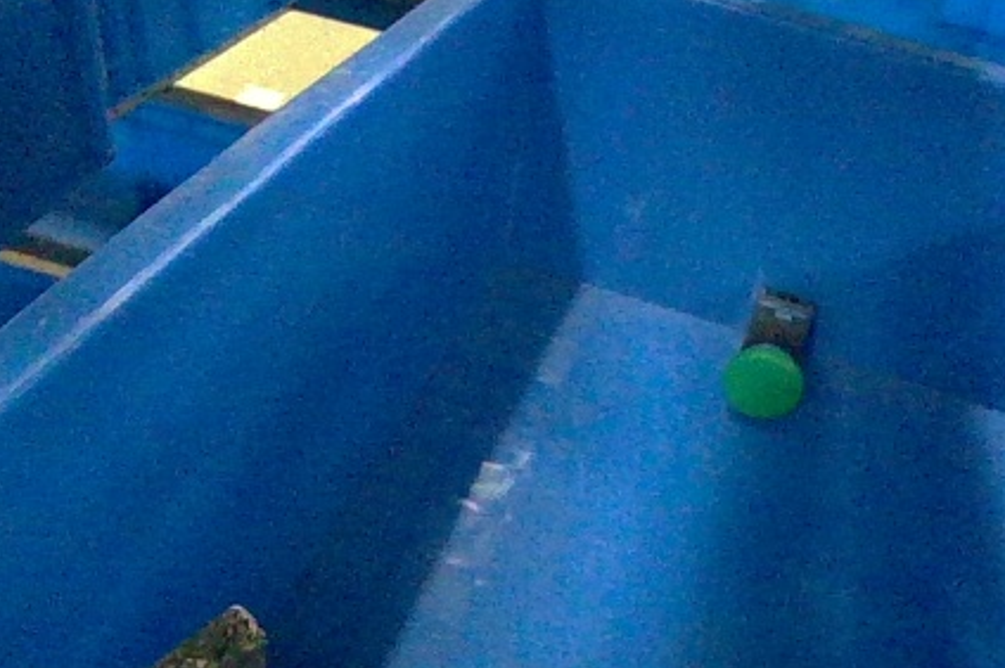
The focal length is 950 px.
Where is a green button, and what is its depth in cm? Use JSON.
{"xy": [766, 382], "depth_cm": 45.4}
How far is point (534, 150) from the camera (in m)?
0.48
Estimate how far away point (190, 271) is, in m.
0.23
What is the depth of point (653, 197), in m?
0.49
